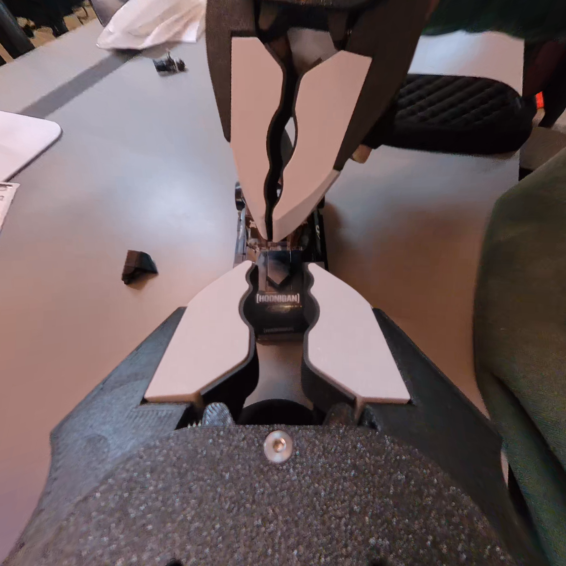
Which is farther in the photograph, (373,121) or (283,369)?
(283,369)

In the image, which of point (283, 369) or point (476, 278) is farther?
point (476, 278)

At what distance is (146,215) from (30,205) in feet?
0.41

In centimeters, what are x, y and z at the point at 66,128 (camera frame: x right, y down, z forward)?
(-27.8, -19.9, 30.5)

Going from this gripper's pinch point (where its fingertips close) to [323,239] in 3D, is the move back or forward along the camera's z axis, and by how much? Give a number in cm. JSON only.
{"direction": "forward", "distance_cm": 6.2}

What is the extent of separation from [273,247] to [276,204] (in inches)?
1.67

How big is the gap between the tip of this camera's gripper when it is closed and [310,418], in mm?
94

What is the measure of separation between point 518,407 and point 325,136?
0.18 m

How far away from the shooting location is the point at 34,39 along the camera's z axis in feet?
5.67

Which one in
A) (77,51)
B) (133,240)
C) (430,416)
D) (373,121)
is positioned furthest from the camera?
(77,51)

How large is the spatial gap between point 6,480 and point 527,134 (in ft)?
1.65

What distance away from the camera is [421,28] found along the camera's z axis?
84 mm

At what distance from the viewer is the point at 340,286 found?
0.11 m

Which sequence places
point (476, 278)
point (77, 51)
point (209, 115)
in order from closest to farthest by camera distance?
1. point (476, 278)
2. point (209, 115)
3. point (77, 51)

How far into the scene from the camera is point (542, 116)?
630 millimetres

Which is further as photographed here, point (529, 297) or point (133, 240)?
point (133, 240)

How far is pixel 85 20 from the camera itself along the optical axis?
1765mm

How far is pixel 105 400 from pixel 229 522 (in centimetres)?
4.3

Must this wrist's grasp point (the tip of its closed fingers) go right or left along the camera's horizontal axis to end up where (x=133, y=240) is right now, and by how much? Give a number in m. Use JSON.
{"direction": "left", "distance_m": 0.136}

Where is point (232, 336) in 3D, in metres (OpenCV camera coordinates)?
(-0.017, 0.018, 0.080)

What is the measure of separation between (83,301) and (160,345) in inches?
6.63

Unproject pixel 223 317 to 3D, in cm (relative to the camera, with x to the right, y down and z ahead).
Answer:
(-2.2, 1.3, 8.7)

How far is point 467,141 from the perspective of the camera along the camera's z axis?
24.8cm

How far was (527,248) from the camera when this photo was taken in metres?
0.15

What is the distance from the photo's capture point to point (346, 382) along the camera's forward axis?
0.217ft

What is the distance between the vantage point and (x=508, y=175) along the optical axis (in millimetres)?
239

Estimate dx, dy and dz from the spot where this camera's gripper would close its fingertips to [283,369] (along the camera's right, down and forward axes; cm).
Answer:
(0.1, 6.9, 2.0)
